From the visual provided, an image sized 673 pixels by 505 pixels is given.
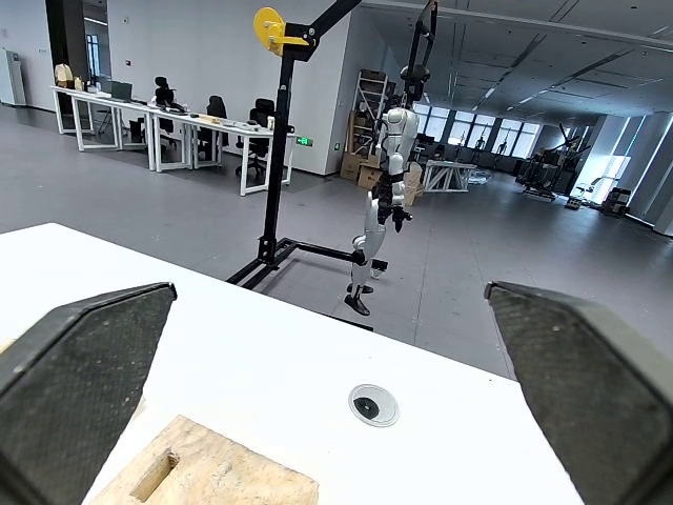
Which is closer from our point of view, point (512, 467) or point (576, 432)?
point (576, 432)

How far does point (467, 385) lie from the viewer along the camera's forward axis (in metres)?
0.415

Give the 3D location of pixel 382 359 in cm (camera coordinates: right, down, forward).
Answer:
(6.8, 11.6, 43.4)

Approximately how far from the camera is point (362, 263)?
1.763 metres

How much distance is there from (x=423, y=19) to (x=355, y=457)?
5.265ft

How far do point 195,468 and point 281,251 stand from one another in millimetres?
1909

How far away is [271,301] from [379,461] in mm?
285

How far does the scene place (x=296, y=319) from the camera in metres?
0.480

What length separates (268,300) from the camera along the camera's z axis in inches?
20.20

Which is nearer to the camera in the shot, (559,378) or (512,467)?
(559,378)

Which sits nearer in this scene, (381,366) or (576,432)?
(576,432)

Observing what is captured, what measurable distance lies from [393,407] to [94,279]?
46.9 centimetres

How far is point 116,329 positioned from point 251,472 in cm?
22.7

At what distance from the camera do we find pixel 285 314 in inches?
19.24

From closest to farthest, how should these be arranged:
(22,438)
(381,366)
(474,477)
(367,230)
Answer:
(22,438) < (474,477) < (381,366) < (367,230)

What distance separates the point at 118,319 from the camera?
72mm

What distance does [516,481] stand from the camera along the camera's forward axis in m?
0.309

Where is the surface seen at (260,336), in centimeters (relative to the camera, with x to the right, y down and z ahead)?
(-9.8, 8.5, 43.4)

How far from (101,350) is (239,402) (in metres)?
0.299

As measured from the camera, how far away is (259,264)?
1947 mm

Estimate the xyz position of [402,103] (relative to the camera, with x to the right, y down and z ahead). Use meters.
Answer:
(0.322, -0.786, 1.477)

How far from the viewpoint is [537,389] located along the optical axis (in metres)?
0.071

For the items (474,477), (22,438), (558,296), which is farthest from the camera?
(474,477)
